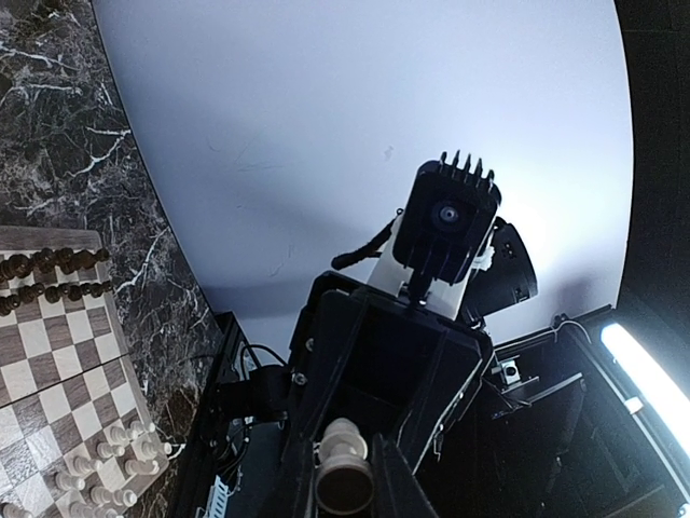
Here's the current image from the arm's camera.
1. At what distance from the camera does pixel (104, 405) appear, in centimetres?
The depth is 29.9cm.
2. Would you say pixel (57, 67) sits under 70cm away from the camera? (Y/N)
Y.
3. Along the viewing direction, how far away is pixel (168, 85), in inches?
About 21.4in.
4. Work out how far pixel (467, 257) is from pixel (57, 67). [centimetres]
Roughly 51.7cm in a straight line.
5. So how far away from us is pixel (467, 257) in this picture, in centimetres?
Around 15.4cm.
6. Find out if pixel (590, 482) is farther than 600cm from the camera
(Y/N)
N.
